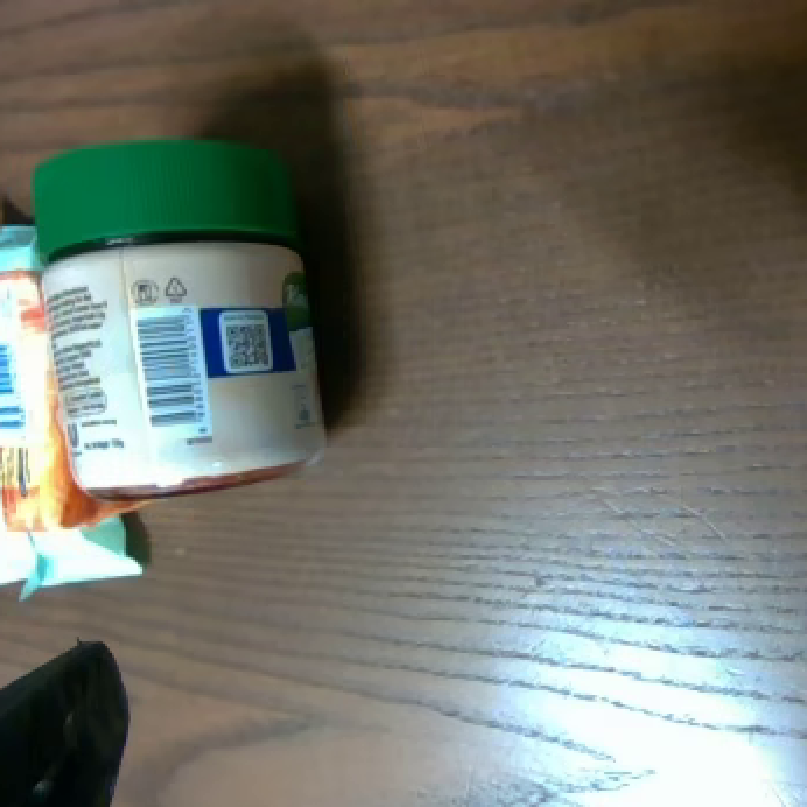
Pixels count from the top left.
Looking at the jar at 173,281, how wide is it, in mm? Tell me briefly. The real width of the jar at 173,281 is roughly 63 millimeters.
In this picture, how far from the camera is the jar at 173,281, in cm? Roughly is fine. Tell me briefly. In this image, the depth of the jar at 173,281 is roughly 18 centimeters.
